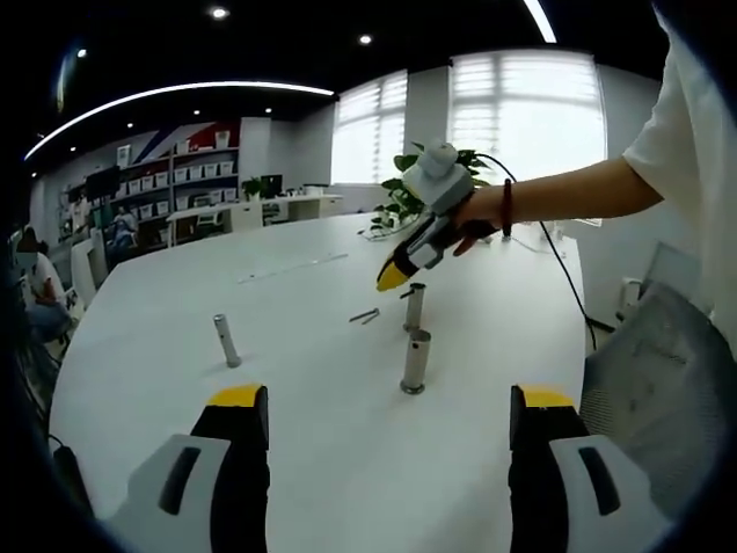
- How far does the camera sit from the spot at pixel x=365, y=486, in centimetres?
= 12.8
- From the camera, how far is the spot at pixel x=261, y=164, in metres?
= 4.651
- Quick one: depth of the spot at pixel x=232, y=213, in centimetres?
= 256.2
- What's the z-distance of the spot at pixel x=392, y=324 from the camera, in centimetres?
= 34.1
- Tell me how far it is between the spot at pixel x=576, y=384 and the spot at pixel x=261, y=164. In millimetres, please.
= 5814
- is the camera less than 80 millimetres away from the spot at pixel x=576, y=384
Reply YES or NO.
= NO
